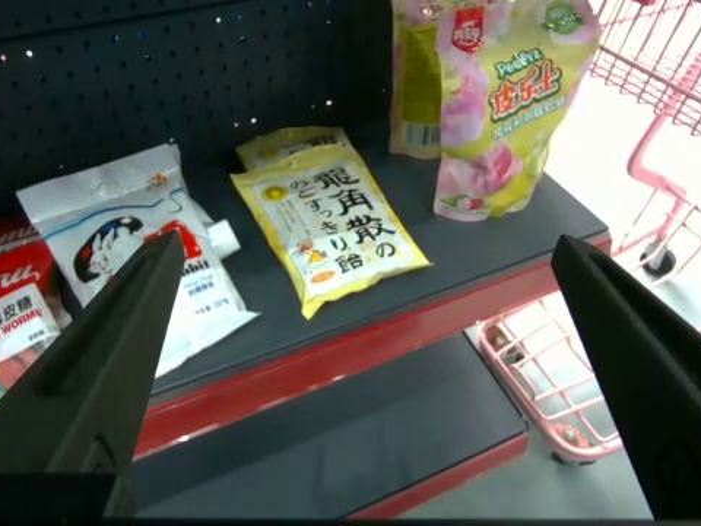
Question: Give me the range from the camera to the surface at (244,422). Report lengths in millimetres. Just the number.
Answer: 753

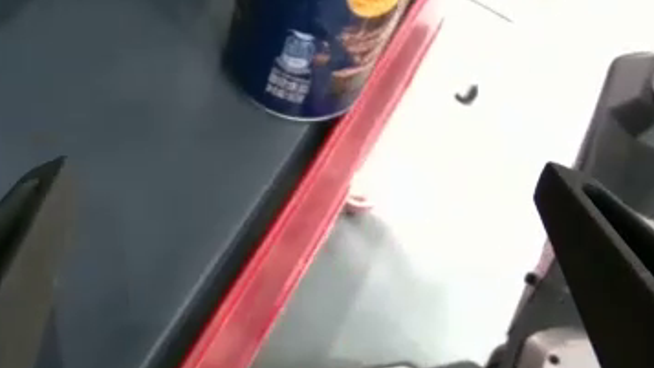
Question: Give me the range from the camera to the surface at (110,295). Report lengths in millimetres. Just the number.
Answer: 199

